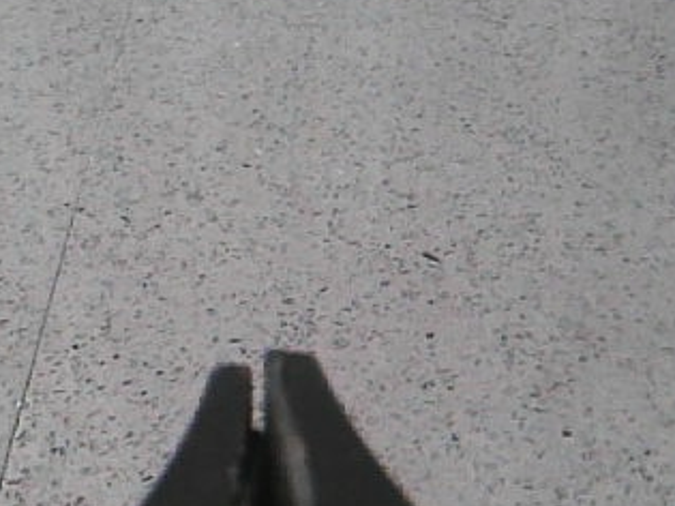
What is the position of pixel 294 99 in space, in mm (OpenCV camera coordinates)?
(-17, -61, 415)

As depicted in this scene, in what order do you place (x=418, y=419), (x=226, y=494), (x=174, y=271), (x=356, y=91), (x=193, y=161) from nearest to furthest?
(x=226, y=494) → (x=418, y=419) → (x=174, y=271) → (x=193, y=161) → (x=356, y=91)

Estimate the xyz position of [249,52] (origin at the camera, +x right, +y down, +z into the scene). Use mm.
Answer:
(-37, -84, 438)

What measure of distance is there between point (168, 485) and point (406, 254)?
0.882ft

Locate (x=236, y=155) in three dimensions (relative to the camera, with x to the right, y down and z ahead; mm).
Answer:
(-37, -36, 389)

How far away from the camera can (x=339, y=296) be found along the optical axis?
0.339 meters

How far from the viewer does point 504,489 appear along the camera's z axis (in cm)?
29.2

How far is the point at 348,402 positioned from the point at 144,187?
0.387ft

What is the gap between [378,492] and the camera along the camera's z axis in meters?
0.088

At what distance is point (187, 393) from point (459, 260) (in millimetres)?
100

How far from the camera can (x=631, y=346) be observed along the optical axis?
32.7 cm

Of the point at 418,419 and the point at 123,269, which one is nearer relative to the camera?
the point at 418,419

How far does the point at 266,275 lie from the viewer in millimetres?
346

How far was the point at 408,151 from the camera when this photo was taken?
0.392 meters

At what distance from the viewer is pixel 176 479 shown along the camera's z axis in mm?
89

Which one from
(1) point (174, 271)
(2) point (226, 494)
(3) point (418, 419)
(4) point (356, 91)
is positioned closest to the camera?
(2) point (226, 494)

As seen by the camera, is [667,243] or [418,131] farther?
[418,131]

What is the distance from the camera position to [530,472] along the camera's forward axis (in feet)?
0.970

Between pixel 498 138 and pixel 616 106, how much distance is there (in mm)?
50

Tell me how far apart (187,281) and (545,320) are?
113 mm

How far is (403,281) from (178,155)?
0.102 metres

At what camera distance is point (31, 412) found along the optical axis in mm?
306

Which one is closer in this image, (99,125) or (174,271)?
(174,271)
